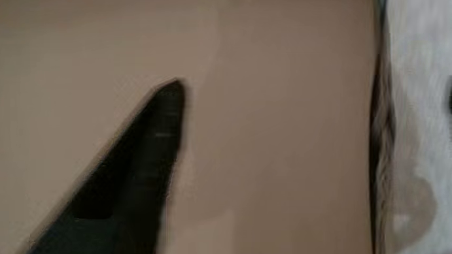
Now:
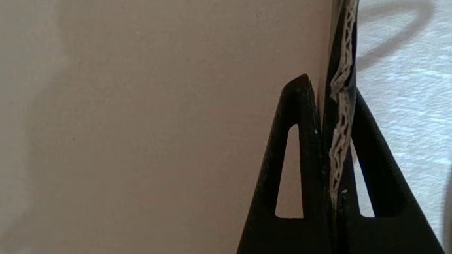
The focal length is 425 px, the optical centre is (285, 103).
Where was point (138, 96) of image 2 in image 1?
out of view
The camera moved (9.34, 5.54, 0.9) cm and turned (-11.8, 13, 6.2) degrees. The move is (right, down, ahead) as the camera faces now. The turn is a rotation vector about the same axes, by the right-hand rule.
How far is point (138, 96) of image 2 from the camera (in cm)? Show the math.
In image 1: out of view, so can't triangulate
Depth ≈ 22.9 cm
